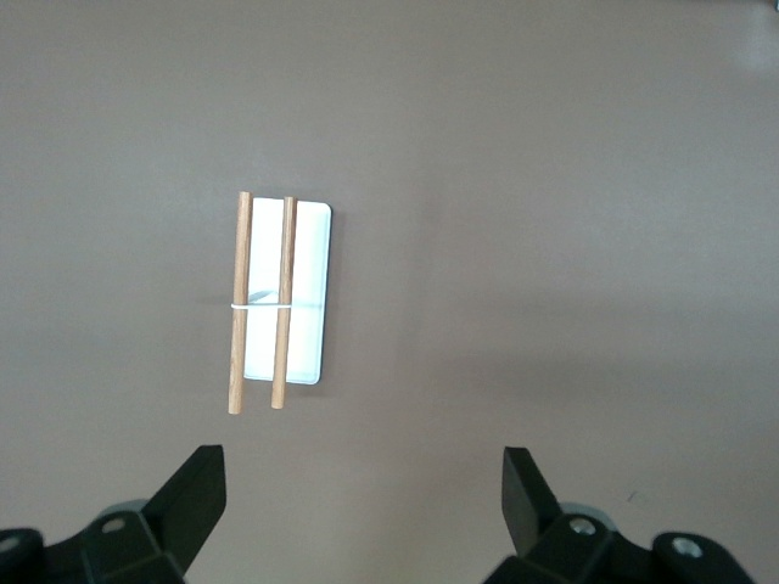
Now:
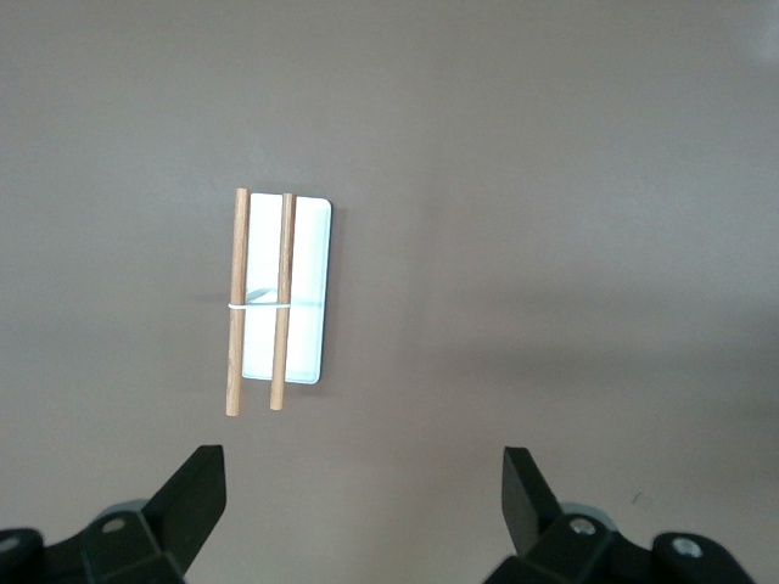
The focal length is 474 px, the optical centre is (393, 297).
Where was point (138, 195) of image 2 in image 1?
[142, 199]
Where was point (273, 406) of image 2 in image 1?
[274, 405]
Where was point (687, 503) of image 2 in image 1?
[682, 502]
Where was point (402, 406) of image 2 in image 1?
[400, 407]
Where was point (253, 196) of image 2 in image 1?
[255, 200]
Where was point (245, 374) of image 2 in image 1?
[246, 374]
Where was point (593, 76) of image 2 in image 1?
[585, 83]
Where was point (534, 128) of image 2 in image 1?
[529, 134]
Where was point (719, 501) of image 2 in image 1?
[715, 500]
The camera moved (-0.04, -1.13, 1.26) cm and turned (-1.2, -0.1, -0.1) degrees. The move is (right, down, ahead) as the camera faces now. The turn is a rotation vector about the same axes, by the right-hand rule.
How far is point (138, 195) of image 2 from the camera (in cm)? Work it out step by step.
In image 1: (142, 199)
Lens distortion: small
Corrected for the turn = (142, 199) rotated by (1.2, 0.1, 0.1) degrees = (142, 188)
Parallax in y = 188 - 195 = -7 px, too small to triangulate
Estimated depth ≈ 60.8 cm
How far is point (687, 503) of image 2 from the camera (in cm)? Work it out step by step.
In image 1: (682, 502)
Lens distortion: small
Corrected for the turn = (682, 502) rotated by (1.2, 0.1, 0.1) degrees = (680, 491)
Parallax in y = 491 - 503 = -12 px
Pixels from centre = 491 - 297 = 194 px
Depth = (focal length · move down - pixels from centre · move ahead) / parallax = (474 · (-1.13) - 194 · 1.26) / (-12) = (-535.62 - 244.44) / (-12) = -780.06 / (-12) = 65.0 cm
